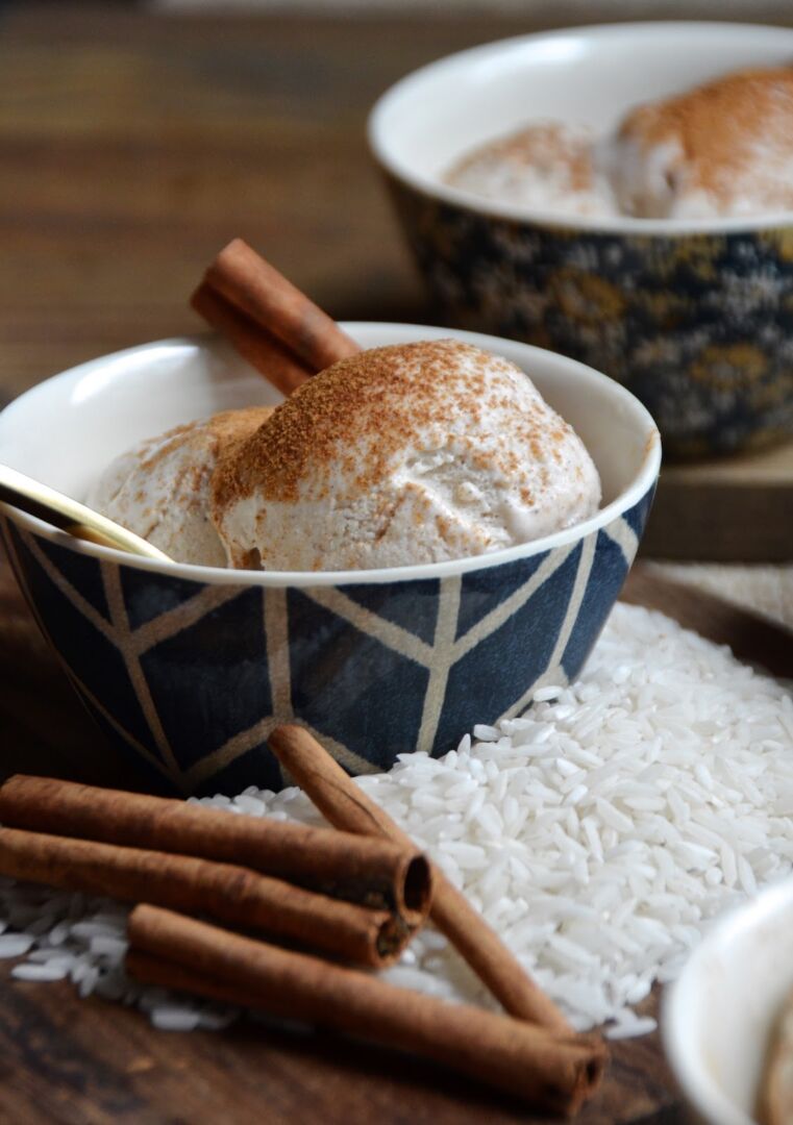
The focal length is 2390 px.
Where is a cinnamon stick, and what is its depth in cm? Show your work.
Location: (367, 1007)
Opposite edges: (130, 936), (599, 1078)
Span in pixels = sqrt((599 - 130)^2 + (1078 - 936)^2) = 490 px
Real span: about 7.5 cm
Depth = focal length * real span / span in pixels = 2390 * 7.5 / 490 = 36.6 cm
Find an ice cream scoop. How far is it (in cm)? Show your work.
Location: (401, 465)
Opposite edges: (213, 495), (577, 438)
Span in pixels = sqrt((577 - 213)^2 + (495 - 438)^2) = 368 px
Real span: about 6.5 cm
Depth = focal length * real span / span in pixels = 2390 * 6.5 / 368 = 42.2 cm
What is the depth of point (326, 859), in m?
0.39
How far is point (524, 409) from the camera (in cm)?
43.1
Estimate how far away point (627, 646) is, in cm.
47.5
